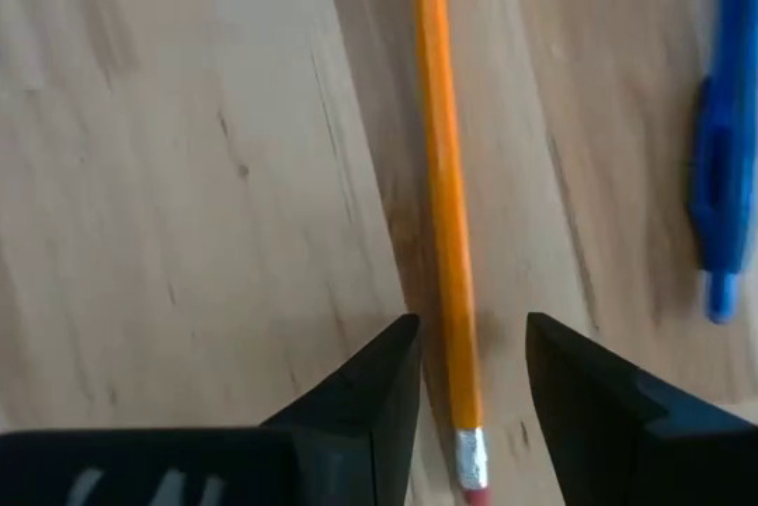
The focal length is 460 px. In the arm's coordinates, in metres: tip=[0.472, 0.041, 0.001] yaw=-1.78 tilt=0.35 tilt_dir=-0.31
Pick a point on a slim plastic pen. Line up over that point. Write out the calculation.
Slim plastic pen: at (720, 155)
Spot straight below the gripper: (479, 332)
Gap right in the image ≈ 0.059 m
Gap up in the image ≈ 0.043 m
Image right, in the arm's axes = (cos(yaw), sin(yaw)) = (cos(-1.78), sin(-1.78)) = (-0.208, -0.978)
Image up, in the arm's axes = (-sin(yaw), cos(yaw)) = (0.978, -0.208)
Move = gap right × image right + gap up × image up = 0.059 × (-0.208, -0.978) + 0.043 × (0.978, -0.208) = (0.030, -0.067) m
New position = tip + move = (0.472, 0.041) + (0.030, -0.067) = (0.502, -0.026) m
Distance to move = √(0.030² + (-0.067)²) = 0.073 m
Lined up before moving (within 0.02 m)? 0.073 ≥ 0.02, so no
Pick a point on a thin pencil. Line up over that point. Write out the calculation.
Thin pencil: at (445, 253)
Spot straight below the gripper: (479, 332)
Gap right in the image ≈ -0.008 m
Gap up in the image ≈ 0.019 m
Image right, in the arm's axes = (cos(yaw), sin(yaw)) = (cos(-1.78), sin(-1.78)) = (-0.208, -0.978)
Image up, in the arm's axes = (-sin(yaw), cos(yaw)) = (0.978, -0.208)
Move = gap right × image right + gap up × image up = -0.008 × (-0.208, -0.978) + 0.019 × (0.978, -0.208) = (0.020, 0.004) m
New position = tip + move = (0.472, 0.041) + (0.020, 0.004) = (0.492, 0.045) m
Distance to move = √(0.020² + 0.004²) = 0.02040 m
Lined up before moving (within 0.02 m)? 0.02040 ≥ 0.02, so no
